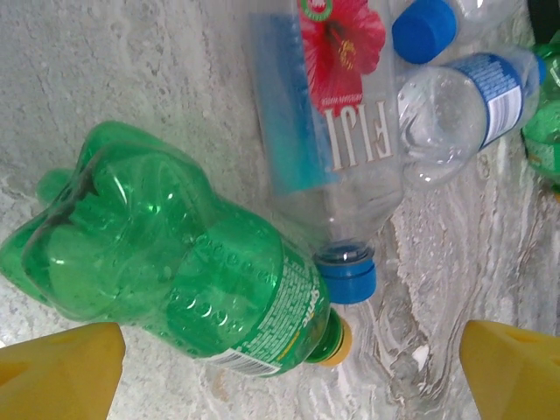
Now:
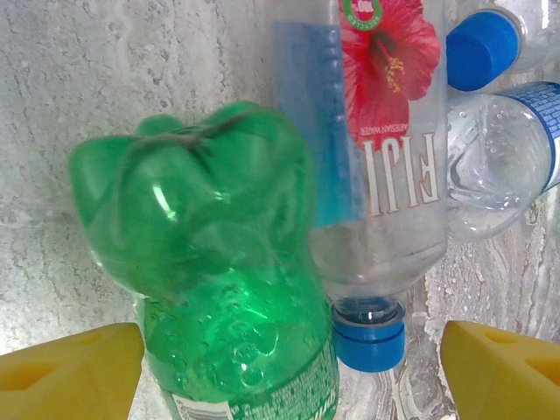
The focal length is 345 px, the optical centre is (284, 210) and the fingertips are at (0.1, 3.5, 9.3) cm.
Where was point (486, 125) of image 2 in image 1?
[432, 93]
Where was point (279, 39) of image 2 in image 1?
[254, 30]
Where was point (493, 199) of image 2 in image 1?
[440, 153]
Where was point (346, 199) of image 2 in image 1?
[314, 157]
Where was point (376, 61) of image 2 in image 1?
[331, 45]
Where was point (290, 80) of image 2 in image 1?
[265, 64]
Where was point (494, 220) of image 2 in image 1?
[443, 171]
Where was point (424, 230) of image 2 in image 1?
[381, 180]
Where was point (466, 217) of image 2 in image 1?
[421, 170]
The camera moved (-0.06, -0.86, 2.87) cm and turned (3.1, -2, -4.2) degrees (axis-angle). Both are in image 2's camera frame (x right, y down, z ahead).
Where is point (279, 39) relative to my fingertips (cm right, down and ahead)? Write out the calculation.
Same point in image 1: (254, 30)
Lens distortion: small
With the camera's turn undone = (254, 30) rotated by (-3.1, 2, 4.2) degrees = (279, 52)
Shift in y = 52 - 39 = 13 px
Pixels from centre = 52 - 210 = -158 px
Depth = (focal length · move down - pixels from centre · move ahead) / shift = (345 · (-0.86) - (-158) · 2.87) / 13 = (-296.7 - (-453.46)) / 13 = 156.76 / 13 = 12.1 cm
Right of the camera = (x - centre x) · depth / focal length = (279 - 284) · 12.1 / 345 = -0.2 cm
Down from the camera = (y - centre y) · depth / focal length = (39 - 210) · 12.1 / 345 = -6.0 cm
Offset = (right, down, depth) - fingertips = (-0.2, -6.0, 12.1) - (0.1, 3.5, 9.3) = (-0.3, -9.5, 2.8) cm
Between the fingers? no
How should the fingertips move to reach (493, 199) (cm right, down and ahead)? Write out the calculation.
Same point in image 1: (440, 153)
Lens distortion: small
With the camera's turn undone = (440, 153) rotated by (-3.1, 2, 4.2) degrees = (457, 183)
Shift in x = 457 - 493 = -36 px
Pixels from centre = 457 - 284 = 173 px
Depth = (focal length · move right - pixels from centre · move ahead) / shift = (345 · (-0.06) - 173 · 2.87) / (-36) = (-20.7 - 496.51) / (-36) = -517.21 / (-36) = 14.4 cm
Right of the camera = (x - centre x) · depth / focal length = (493 - 284) · 14.4 / 345 = 8.7 cm
Down from the camera = (y - centre y) · depth / focal length = (199 - 210) · 14.4 / 345 = -0.5 cm
Offset = (right, down, depth) - fingertips = (8.7, -0.5, 14.4) - (0.1, 3.5, 9.3) = (8.6, -4.0, 5.1) cm
Between the fingers? no
